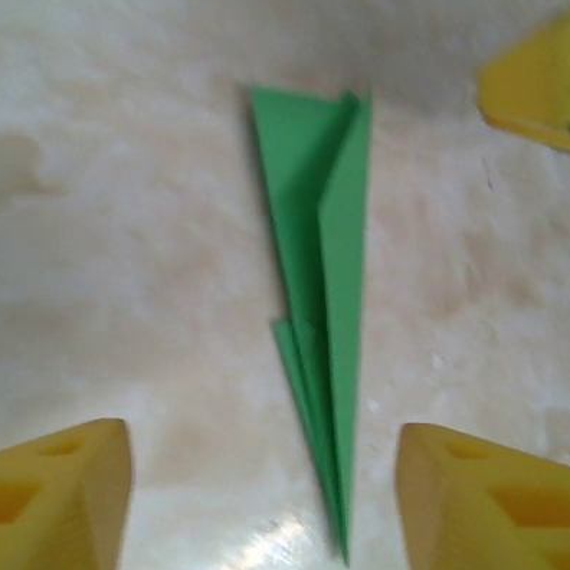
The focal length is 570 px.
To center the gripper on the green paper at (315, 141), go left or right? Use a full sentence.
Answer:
To reach the green paper at (315, 141), the hand has to go right.
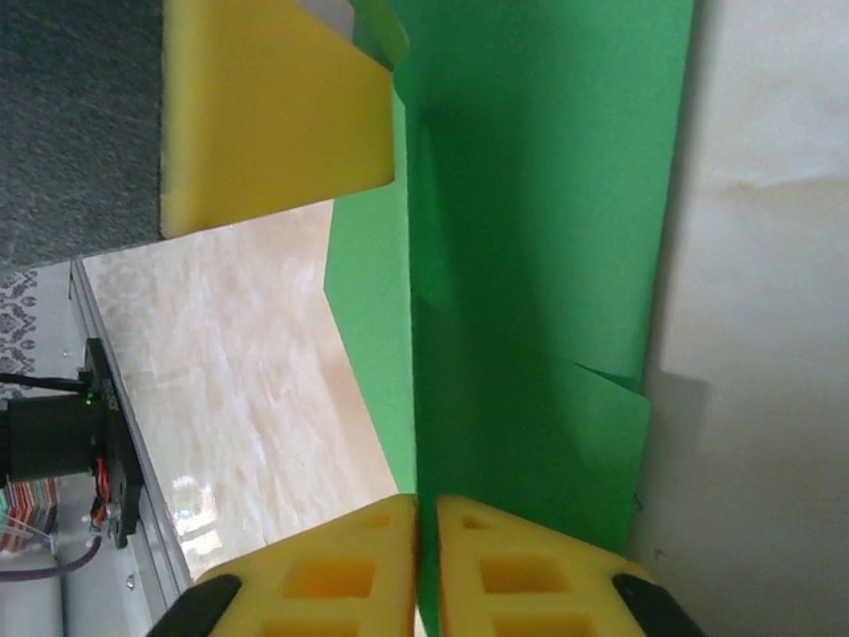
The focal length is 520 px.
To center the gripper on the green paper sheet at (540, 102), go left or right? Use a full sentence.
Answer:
To reach the green paper sheet at (540, 102), the hand has to go right.
